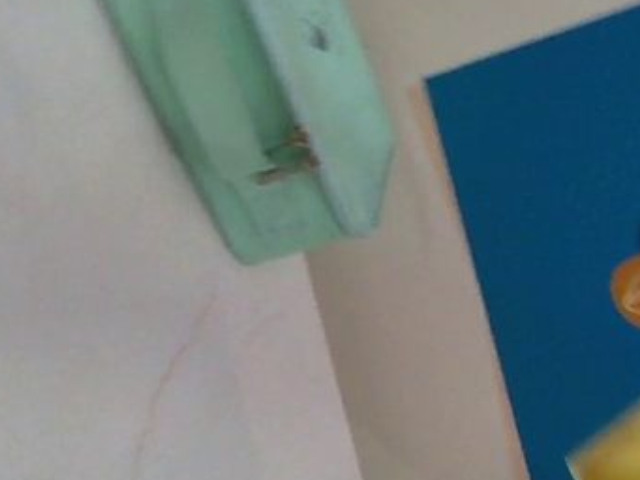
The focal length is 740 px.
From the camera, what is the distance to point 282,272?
572 millimetres

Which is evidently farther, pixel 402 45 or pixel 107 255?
pixel 402 45

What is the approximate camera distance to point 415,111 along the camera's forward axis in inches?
26.21

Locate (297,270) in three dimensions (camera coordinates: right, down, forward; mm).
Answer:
(-18, 26, 603)

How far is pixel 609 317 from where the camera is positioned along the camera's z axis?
0.611 metres

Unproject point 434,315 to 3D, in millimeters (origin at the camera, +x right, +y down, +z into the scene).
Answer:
(102, 68, 656)

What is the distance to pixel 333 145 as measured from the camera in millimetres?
466

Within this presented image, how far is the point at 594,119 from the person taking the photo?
0.618 m

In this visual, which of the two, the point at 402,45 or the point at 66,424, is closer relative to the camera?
the point at 66,424

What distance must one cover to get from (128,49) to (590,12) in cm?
39.1

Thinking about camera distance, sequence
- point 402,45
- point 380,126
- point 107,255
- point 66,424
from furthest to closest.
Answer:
point 402,45
point 380,126
point 107,255
point 66,424

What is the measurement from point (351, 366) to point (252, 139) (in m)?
0.307

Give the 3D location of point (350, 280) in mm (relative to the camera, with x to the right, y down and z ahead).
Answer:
(28, 38, 680)

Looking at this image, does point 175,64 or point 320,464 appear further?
point 320,464

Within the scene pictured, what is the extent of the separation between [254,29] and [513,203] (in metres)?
0.313

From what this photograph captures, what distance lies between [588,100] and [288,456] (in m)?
0.381

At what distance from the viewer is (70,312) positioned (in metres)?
0.327

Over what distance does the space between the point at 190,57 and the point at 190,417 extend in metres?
0.201

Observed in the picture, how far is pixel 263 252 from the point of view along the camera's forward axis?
496 millimetres

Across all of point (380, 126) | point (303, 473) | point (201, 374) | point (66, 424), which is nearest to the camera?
point (66, 424)

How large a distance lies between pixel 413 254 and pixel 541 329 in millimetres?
127

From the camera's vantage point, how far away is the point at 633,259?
23.87 inches

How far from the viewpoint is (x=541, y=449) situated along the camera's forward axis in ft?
2.051
